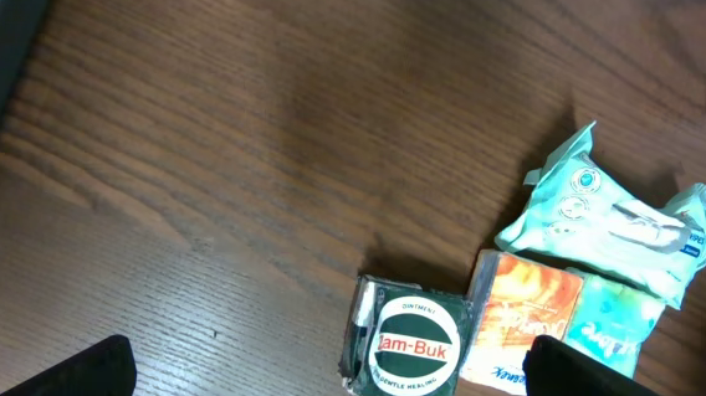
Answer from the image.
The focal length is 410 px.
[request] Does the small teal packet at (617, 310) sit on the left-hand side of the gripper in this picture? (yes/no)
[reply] No.
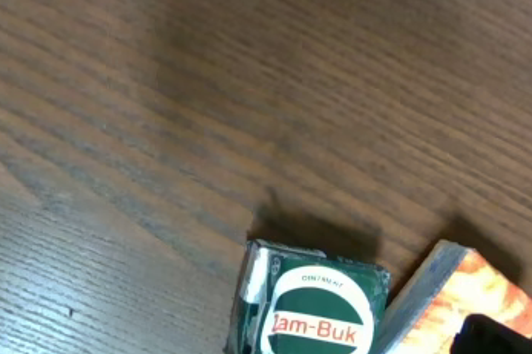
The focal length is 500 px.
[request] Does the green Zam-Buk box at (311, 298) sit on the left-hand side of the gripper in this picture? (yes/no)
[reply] No.
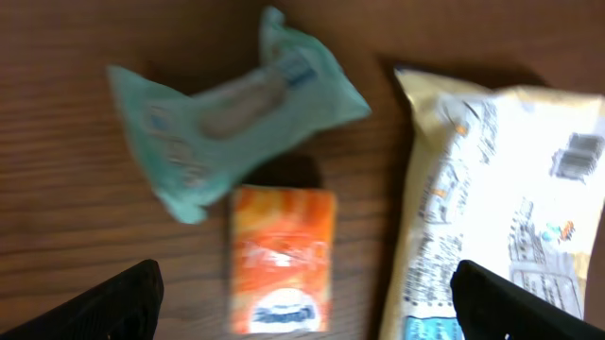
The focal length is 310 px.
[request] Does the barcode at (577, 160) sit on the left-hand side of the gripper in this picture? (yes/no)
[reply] No.
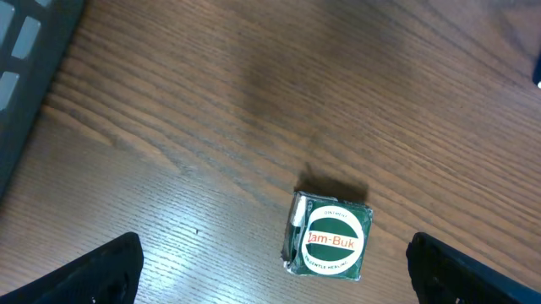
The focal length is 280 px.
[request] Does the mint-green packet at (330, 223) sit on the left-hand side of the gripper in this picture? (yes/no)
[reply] No.
